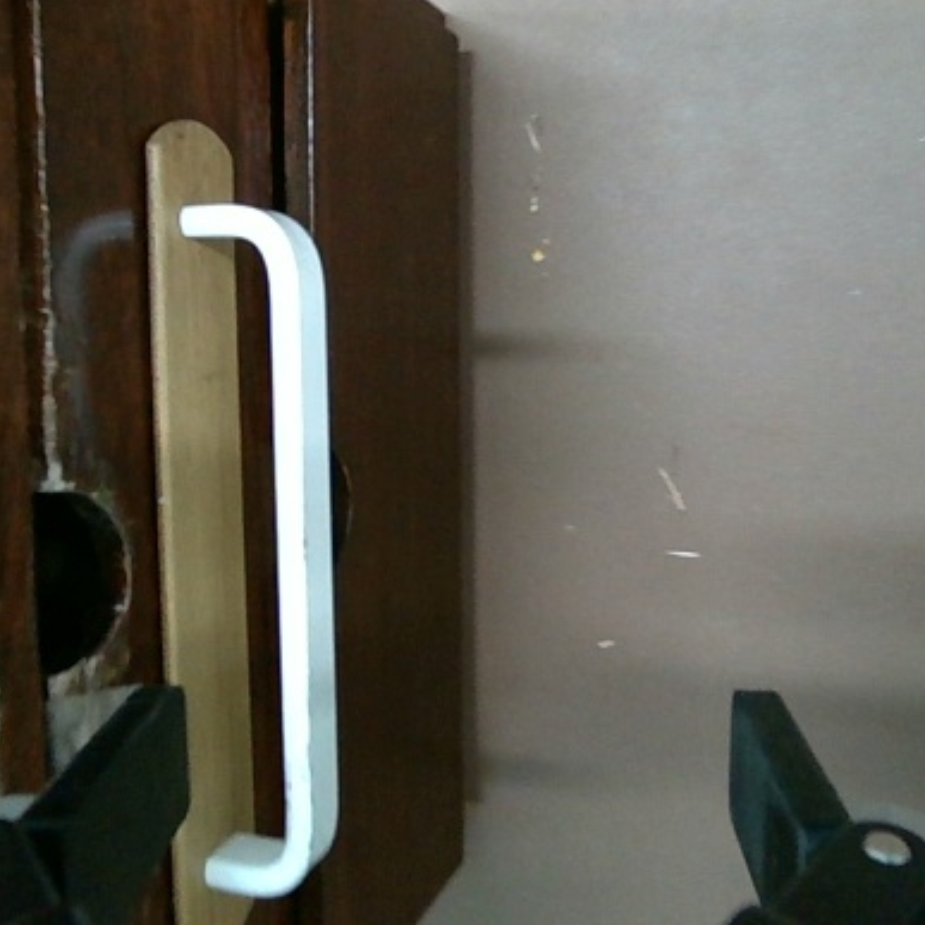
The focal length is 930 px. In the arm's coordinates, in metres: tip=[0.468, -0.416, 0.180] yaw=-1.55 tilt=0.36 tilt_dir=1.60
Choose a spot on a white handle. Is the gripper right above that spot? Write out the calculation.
White handle: pixel (254, 866)
Going straight down, the gripper lands at: (672, 484)
Gap right in the image ≈ -0.066 m
Gap up in the image ≈ -0.060 m
Image right, in the arm's axes = (cos(yaw), sin(yaw)) = (cos(-1.55), sin(-1.55)) = (0.021, -1.000)
Image up, in the arm's axes = (-sin(yaw), cos(yaw)) = (1.000, 0.021)
Move = gap right × image right + gap up × image up = -0.066 × (0.021, -1.000) + (-0.060) × (1.000, 0.021) = (-0.061, 0.065) m
Target = tip + move = (0.468, -0.416) + (-0.061, 0.065) = (0.407, -0.351) m
Distance to move = √((-0.061)² + 0.065²) = 0.089 m
Lined up (within 0.02 m)? 0.089 ≥ 0.02, so no
